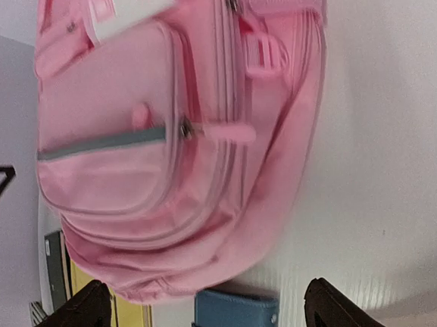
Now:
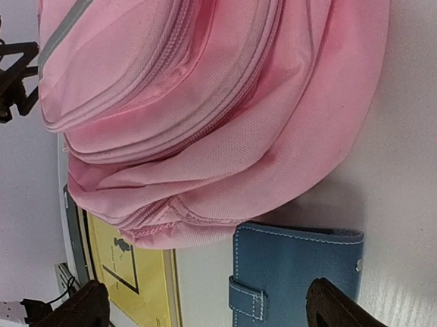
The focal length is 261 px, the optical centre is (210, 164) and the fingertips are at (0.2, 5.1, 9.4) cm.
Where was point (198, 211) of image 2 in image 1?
[174, 285]
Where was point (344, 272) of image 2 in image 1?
[265, 323]
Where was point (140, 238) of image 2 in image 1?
[133, 298]
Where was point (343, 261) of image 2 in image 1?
[263, 317]
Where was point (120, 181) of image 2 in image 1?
[121, 263]
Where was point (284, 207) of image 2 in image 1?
[228, 281]
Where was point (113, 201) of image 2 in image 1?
[117, 277]
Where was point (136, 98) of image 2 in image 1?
[138, 215]
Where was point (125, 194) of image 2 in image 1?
[127, 270]
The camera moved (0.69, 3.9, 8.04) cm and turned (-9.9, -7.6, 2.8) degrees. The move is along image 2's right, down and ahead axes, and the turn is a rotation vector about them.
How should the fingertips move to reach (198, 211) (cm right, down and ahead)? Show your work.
In image 1: (174, 285)
Lens distortion: too large to triangulate
Estimated depth ≈ 13.1 cm
Right of the camera = (x - centre x) · depth / focal length = (198 - 210) · 13.1 / 261 = -0.6 cm
Down from the camera = (y - centre y) · depth / focal length = (211 - 164) · 13.1 / 261 = 2.4 cm
Offset = (right, down, depth) - fingertips = (-0.6, 2.4, 13.1) - (0.2, 5.1, 9.4) = (-0.8, -2.7, 3.7) cm
Between the fingers? no
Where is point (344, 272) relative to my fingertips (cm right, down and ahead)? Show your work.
In image 1: (265, 323)
Lens distortion: too large to triangulate
Estimated depth ≈ 10.9 cm
Right of the camera ≈ 6.6 cm
Down from the camera ≈ 5.3 cm
Offset = (right, down, depth) - fingertips = (6.6, 5.3, 10.9) - (0.2, 5.1, 9.4) = (6.4, 0.2, 1.5) cm
Between the fingers? no
